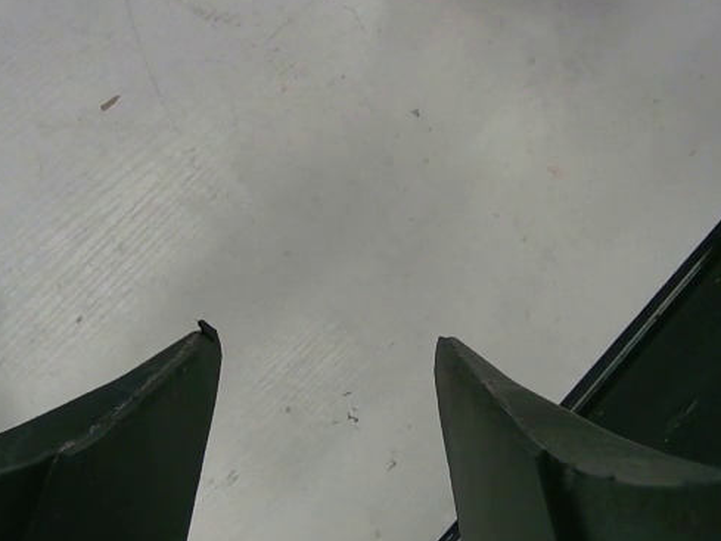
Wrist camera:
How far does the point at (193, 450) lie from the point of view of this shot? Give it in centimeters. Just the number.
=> 12.8
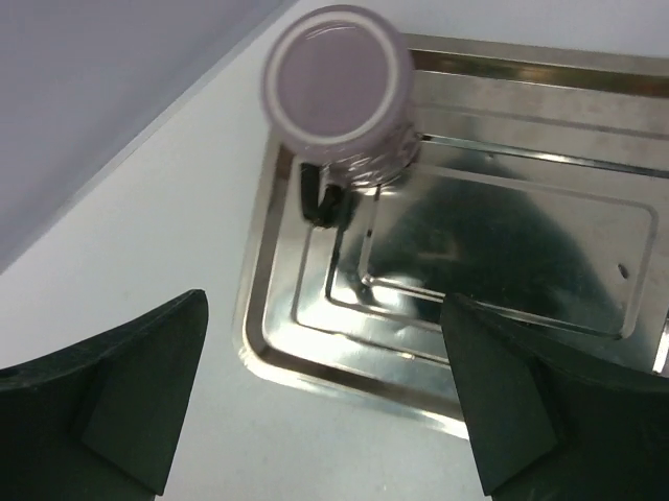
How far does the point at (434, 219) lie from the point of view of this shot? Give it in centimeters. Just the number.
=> 28.6
